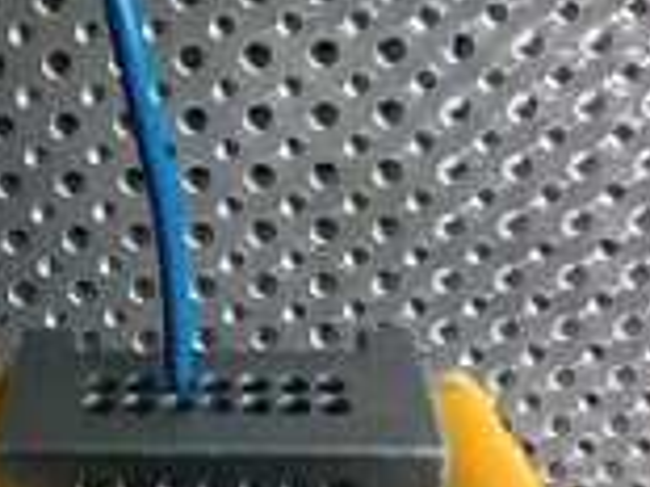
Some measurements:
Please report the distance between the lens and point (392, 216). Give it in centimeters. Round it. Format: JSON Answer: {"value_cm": 41}
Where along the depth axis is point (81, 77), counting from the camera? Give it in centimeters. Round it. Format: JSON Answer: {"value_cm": 38}
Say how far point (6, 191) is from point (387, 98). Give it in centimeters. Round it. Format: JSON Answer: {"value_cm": 12}
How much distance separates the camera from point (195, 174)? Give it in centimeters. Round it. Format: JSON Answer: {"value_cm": 40}
